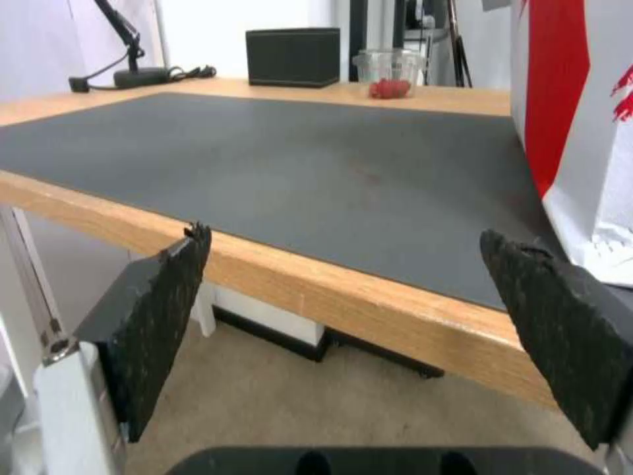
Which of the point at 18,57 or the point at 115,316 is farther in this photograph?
the point at 18,57

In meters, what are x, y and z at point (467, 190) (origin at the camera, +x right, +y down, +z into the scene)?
(0.133, -0.035, 0.284)

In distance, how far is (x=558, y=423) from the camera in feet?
3.327

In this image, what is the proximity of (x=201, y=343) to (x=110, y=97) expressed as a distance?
814 millimetres

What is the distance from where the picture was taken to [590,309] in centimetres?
7.9

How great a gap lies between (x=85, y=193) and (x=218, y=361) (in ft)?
3.317

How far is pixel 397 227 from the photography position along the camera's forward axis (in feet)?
0.783

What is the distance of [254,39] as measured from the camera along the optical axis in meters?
0.759

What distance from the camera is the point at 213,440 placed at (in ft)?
3.283

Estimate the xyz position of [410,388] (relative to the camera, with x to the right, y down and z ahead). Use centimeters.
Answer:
(32.5, 38.1, 112.6)

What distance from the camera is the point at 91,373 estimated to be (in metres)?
0.068

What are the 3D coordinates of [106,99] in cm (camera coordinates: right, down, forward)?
(-46.9, -24.0, 71.0)

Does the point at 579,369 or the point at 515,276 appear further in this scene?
the point at 515,276

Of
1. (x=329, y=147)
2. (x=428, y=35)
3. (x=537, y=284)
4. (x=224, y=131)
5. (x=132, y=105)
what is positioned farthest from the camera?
(x=428, y=35)

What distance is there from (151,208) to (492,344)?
0.887 ft

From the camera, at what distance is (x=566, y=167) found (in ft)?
0.628

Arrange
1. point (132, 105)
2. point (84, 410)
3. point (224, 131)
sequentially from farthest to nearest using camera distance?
point (132, 105) → point (224, 131) → point (84, 410)

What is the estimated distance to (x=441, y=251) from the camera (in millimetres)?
213

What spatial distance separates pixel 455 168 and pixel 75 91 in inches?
36.09

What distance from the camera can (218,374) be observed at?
119.8cm

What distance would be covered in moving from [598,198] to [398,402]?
1.019 m

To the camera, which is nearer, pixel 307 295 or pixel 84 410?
pixel 84 410

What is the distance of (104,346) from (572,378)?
116mm
